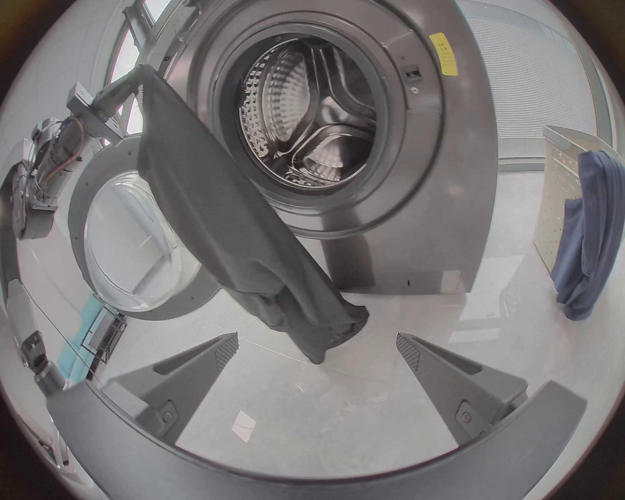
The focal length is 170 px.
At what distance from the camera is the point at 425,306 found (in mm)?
370

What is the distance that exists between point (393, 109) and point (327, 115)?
330 mm

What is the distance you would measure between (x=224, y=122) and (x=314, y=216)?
0.876ft

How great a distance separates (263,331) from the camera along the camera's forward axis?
21.01 inches

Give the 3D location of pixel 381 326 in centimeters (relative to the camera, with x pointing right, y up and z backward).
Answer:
(17.2, -19.5, -38.8)

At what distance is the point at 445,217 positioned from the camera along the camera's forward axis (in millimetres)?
230

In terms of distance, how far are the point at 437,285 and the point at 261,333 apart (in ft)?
1.80

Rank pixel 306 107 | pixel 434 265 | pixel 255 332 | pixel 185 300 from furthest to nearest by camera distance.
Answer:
pixel 255 332 > pixel 306 107 > pixel 185 300 > pixel 434 265

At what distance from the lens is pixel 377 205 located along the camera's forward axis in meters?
0.28

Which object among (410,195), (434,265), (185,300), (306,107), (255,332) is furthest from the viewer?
(255,332)

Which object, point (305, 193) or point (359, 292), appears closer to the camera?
point (305, 193)

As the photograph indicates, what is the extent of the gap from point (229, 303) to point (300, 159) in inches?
27.34

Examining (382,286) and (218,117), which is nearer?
(218,117)

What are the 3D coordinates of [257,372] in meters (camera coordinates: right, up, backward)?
(-0.164, -0.367, -0.424)

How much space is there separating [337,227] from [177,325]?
3.502ft

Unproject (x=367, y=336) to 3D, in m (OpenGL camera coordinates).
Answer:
(0.136, -0.218, -0.386)

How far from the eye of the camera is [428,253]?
0.29 m

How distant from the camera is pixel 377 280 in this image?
0.41m

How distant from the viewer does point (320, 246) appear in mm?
399

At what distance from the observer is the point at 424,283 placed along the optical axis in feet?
1.16

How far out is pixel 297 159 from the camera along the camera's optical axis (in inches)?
22.36

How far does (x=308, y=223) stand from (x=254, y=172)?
0.17 metres
